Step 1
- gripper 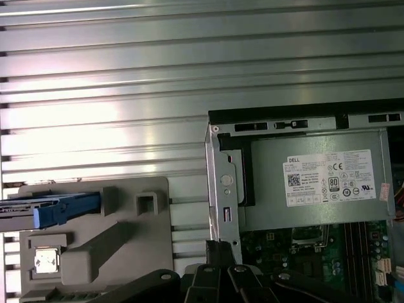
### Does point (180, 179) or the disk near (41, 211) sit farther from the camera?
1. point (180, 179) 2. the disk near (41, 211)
1

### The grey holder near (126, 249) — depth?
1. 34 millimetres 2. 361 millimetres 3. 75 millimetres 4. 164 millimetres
2

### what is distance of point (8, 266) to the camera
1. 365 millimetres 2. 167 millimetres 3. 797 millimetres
1

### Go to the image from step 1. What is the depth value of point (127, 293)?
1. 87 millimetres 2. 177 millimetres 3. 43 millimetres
1

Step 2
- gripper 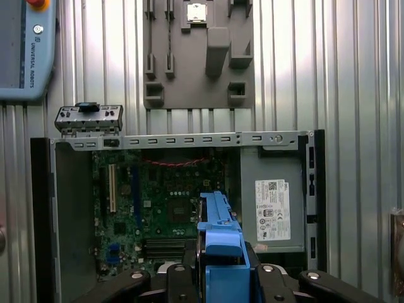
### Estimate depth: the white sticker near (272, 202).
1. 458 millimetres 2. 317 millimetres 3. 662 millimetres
2

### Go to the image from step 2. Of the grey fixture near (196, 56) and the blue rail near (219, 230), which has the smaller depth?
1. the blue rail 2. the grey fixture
1

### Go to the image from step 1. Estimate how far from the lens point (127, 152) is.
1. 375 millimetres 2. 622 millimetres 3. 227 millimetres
1

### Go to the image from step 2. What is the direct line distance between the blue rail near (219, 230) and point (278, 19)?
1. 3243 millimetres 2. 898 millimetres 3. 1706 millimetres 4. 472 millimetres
4

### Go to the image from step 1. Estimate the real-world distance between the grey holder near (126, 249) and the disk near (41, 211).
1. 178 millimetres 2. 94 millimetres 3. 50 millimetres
1

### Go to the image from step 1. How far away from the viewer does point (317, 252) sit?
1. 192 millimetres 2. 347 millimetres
2

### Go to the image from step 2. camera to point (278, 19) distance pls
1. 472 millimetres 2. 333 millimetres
1

